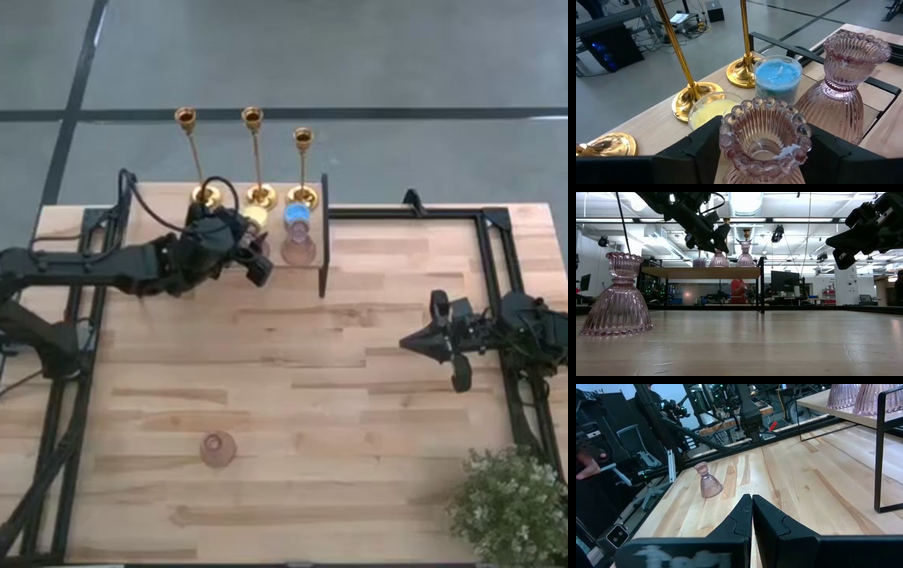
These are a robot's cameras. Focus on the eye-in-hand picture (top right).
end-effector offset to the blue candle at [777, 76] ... 3.0 cm to the right, 1.1 cm up, 8.1 cm forward
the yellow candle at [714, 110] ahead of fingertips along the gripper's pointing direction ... 4.4 cm
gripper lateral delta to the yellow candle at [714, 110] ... 3.5 cm to the left
